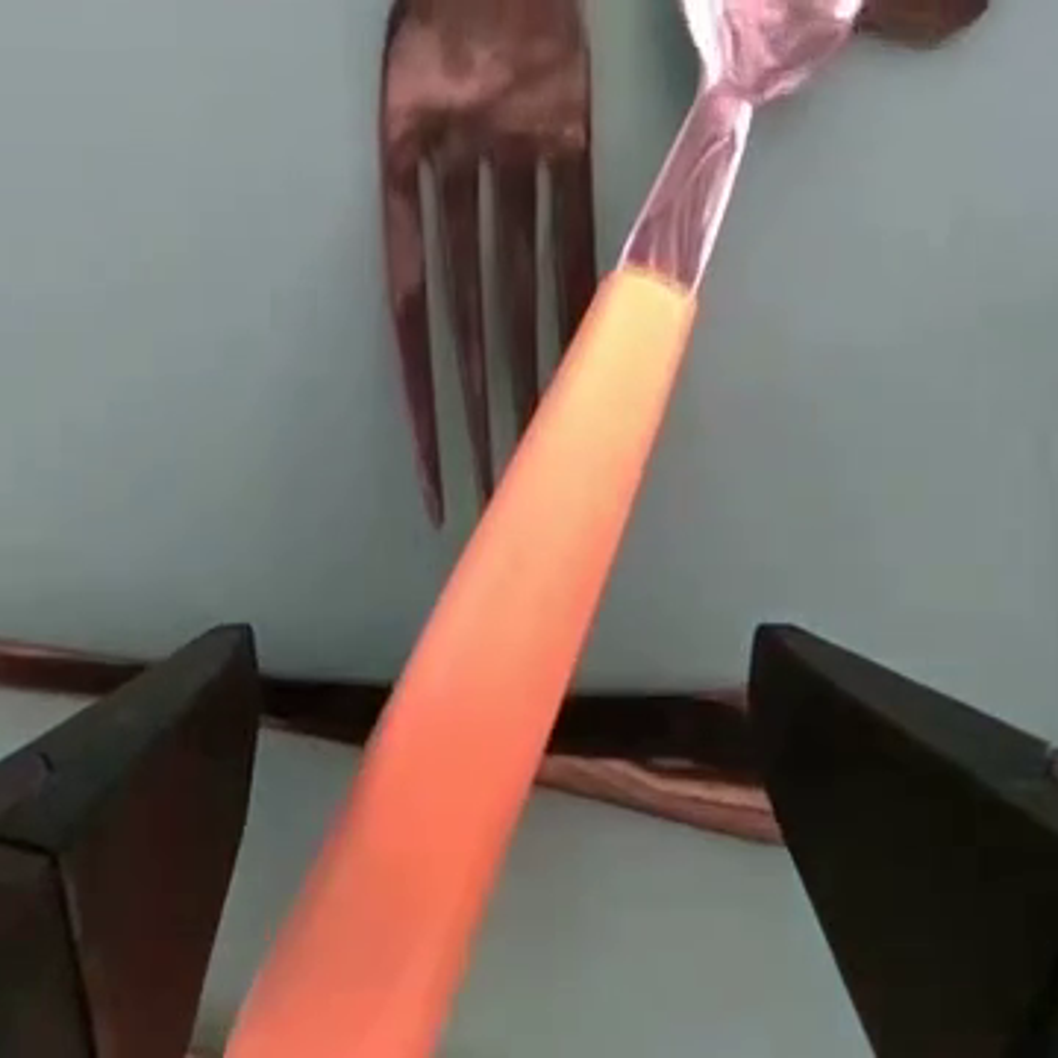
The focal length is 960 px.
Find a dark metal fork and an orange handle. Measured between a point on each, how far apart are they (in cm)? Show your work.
Dark metal fork: pixel (486, 57), depth ≈ 11.7 cm
Orange handle: pixel (362, 974), depth ≈ 8.4 cm
Offset in the image plane ≈ 9.8 cm
Depth offset = 11.7 - 8.4 = 3.3 cm
Distance = √(offset in the image plane² + depth offset²) = √(9.8² + 3.3²) = 10.3 cm
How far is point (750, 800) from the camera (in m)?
0.126
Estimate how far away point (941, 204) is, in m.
0.123
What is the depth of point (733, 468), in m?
0.123
